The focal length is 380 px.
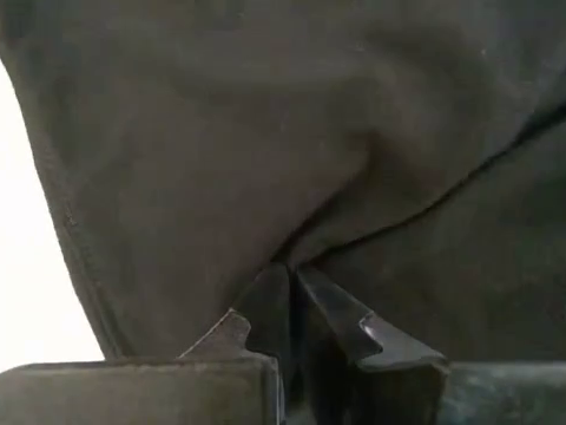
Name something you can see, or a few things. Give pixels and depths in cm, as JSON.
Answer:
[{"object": "black cloth", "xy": [281, 177], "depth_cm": 10.9}]

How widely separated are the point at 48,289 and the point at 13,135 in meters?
0.052

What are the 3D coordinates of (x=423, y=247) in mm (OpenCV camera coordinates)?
(41, 10, 115)

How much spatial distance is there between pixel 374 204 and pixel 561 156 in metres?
0.054

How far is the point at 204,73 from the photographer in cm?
11.1

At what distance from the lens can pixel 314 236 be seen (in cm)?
11.1

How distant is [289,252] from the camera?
0.365 feet

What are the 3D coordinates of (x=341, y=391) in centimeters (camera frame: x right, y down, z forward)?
(1.0, 3.0, 6.4)

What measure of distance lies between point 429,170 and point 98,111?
0.101 m

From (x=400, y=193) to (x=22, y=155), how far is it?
118mm

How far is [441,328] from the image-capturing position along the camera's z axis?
11.5cm

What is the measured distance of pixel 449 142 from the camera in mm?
109

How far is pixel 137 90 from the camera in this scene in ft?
0.372

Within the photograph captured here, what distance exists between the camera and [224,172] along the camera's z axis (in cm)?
11.2

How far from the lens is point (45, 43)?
11.3cm
